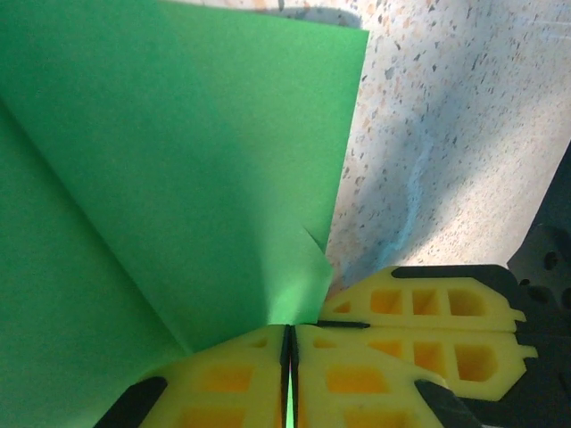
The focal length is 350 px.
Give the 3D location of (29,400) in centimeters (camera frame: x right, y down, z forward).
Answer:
(-4.5, 3.3, 6.0)

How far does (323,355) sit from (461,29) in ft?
0.378

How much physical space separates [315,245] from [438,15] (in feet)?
0.257

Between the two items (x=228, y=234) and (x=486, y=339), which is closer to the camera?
(x=228, y=234)

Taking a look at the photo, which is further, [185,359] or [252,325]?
[252,325]

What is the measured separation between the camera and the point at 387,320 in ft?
0.351

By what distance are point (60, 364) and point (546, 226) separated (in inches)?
6.02

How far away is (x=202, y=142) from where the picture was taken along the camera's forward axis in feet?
0.199

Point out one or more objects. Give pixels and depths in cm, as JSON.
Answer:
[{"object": "paper", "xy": [178, 178], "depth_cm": 6.0}]

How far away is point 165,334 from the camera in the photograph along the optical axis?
74 millimetres

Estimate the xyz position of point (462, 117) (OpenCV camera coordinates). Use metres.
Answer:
(0.076, -0.041, 0.148)

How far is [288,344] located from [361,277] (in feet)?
0.216

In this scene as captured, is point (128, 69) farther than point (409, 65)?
No

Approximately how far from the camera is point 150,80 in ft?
0.166

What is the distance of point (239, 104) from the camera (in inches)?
2.55

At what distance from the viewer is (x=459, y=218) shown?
0.209 m

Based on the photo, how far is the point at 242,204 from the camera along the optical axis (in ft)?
0.238

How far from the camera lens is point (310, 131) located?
81 mm
